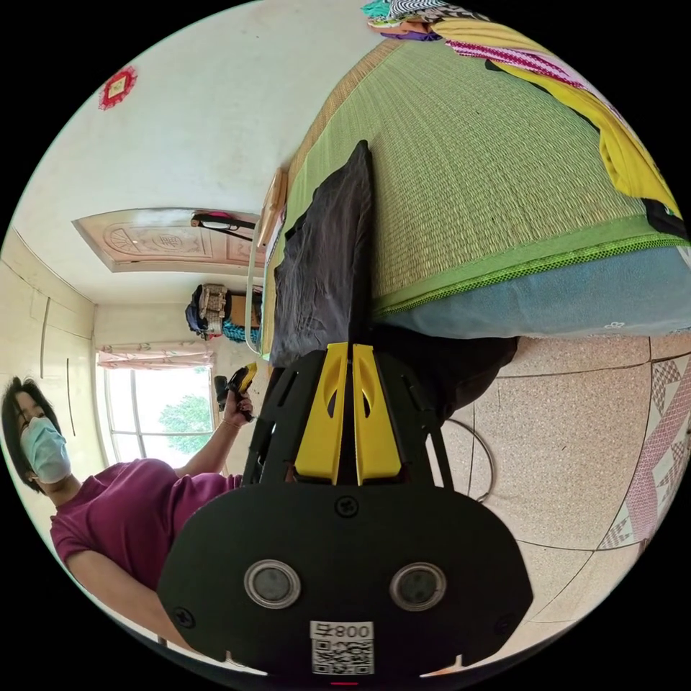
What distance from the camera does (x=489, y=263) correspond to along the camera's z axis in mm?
120

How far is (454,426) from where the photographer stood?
2.279ft

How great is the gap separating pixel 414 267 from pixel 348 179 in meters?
0.25

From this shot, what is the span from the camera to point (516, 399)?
49.6 centimetres

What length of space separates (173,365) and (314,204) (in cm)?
313.6

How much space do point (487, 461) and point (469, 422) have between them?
16.3 cm

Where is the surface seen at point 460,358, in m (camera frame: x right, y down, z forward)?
(0.141, 0.010, 0.238)

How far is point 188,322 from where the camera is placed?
2.05 meters

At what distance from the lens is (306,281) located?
443 mm

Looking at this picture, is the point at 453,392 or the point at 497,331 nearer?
the point at 497,331

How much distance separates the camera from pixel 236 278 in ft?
6.71

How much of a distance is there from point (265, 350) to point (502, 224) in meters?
0.98

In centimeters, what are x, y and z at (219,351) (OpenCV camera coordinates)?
(-196.2, 0.7, 268.9)

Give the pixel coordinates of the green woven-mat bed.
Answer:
(489, 186)

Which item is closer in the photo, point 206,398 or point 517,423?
point 517,423

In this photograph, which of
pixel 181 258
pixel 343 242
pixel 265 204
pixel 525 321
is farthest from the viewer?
pixel 181 258

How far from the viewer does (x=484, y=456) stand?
1.874 ft

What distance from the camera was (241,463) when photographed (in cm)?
256.5
